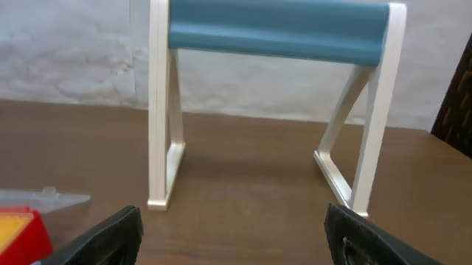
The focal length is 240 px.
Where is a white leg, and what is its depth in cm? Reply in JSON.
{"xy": [382, 78], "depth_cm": 29.8}
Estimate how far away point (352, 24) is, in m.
0.288
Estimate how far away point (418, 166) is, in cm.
49.5
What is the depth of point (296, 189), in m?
0.401
